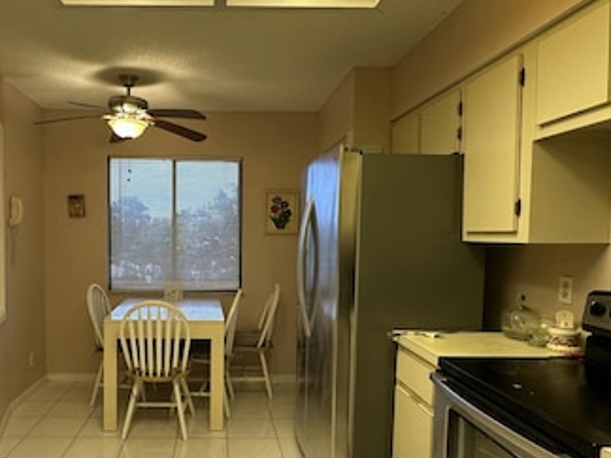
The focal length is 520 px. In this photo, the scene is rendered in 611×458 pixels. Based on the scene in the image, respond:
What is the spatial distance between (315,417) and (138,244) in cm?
249

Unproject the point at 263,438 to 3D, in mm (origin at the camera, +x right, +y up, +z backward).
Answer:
(-291, -1356, -3256)

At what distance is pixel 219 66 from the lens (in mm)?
3302

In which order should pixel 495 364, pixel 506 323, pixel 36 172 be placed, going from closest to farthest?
pixel 495 364 < pixel 506 323 < pixel 36 172

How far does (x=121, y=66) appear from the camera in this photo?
320 centimetres

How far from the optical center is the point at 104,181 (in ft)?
14.4

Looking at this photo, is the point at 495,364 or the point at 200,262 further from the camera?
the point at 200,262

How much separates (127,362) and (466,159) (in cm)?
230

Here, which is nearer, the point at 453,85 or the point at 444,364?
the point at 444,364

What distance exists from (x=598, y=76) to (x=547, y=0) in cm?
39

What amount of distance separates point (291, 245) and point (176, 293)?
115cm

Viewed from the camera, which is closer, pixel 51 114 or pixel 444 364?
pixel 444 364

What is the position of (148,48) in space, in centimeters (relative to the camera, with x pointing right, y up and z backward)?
(-91, 102, -290)

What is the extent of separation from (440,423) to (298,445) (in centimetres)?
153

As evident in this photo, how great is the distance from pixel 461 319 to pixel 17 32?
8.73 feet

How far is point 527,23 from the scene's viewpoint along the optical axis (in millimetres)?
2072

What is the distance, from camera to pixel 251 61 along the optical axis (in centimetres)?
322

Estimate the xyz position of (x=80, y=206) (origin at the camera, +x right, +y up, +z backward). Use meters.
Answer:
(-2.01, 0.20, -4.32)

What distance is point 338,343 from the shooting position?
2.47 metres

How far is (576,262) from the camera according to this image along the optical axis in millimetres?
2247

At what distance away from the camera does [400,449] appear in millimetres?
2325

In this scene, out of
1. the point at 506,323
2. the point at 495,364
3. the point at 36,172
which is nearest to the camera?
the point at 495,364

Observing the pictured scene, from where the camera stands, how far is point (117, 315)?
10.8 ft
